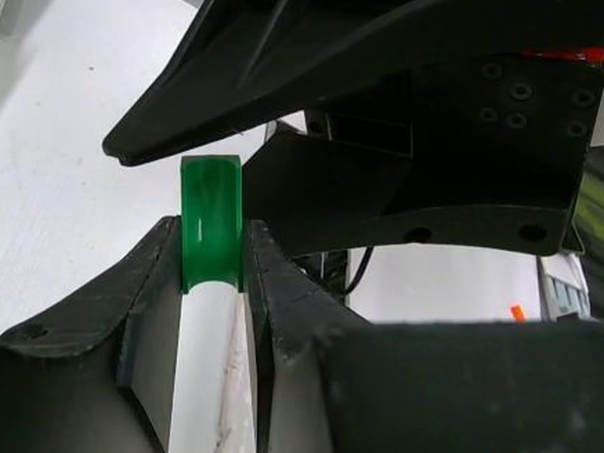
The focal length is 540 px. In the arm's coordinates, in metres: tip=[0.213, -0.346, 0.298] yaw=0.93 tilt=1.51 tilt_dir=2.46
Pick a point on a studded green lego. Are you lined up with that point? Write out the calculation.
Studded green lego: pixel (210, 177)
Spot straight below the gripper: (210, 229)
Offset right in the image ≈ -0.007 m
Offset up in the image ≈ 0.007 m
Image right, in the arm's axes = (cos(yaw), sin(yaw)) = (cos(0.93), sin(0.93)) = (0.598, 0.802)
Image up, in the arm's axes = (-sin(yaw), cos(yaw)) = (-0.802, 0.598)
Move = offset right * image right + offset up * image up = -0.007 * (0.598, 0.802) + 0.007 * (-0.802, 0.598) = (-0.010, -0.001) m
New position = tip + move = (0.213, -0.346) + (-0.010, -0.001) = (0.203, -0.347) m
Length of the move = sqrt((-0.010)^2 + (-0.001)^2) = 0.010 m
Lined up (within 0.02 m)? 0.010 < 0.02, so yes
